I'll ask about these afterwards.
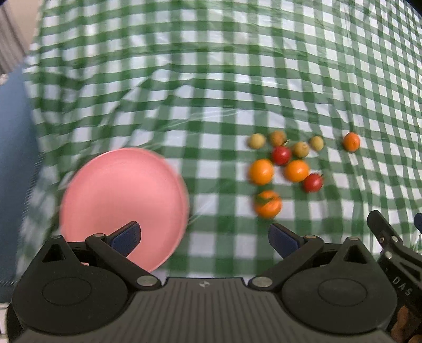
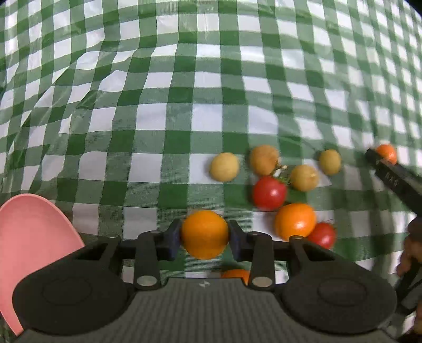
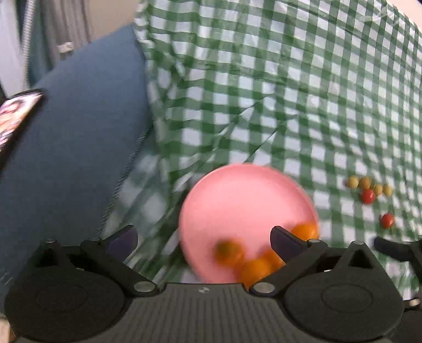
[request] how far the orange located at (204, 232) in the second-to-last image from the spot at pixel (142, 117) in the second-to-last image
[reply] Around 14.5 cm.
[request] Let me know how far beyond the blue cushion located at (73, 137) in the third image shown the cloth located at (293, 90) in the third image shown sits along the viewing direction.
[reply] The cloth located at (293, 90) in the third image shown is 28.9 cm farther back.
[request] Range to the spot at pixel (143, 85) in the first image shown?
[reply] Estimated at 36.9 cm.
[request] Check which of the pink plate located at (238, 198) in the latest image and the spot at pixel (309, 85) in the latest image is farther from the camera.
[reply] My answer is the spot at pixel (309, 85) in the latest image.
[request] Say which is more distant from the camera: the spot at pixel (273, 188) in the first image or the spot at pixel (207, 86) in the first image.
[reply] The spot at pixel (207, 86) in the first image is further away.
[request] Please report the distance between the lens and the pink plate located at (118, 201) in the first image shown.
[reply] Depth: 27.6 cm.
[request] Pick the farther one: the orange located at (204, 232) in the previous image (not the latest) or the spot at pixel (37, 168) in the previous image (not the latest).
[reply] Farther: the spot at pixel (37, 168) in the previous image (not the latest)
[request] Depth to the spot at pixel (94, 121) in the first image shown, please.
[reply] About 34.0 cm from the camera.
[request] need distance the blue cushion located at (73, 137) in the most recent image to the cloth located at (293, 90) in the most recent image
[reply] Around 48.4 cm, point to point.
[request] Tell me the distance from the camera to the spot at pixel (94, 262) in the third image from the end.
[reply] Approximately 7.9 cm.
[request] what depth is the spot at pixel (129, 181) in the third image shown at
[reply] It's about 27.3 cm away.
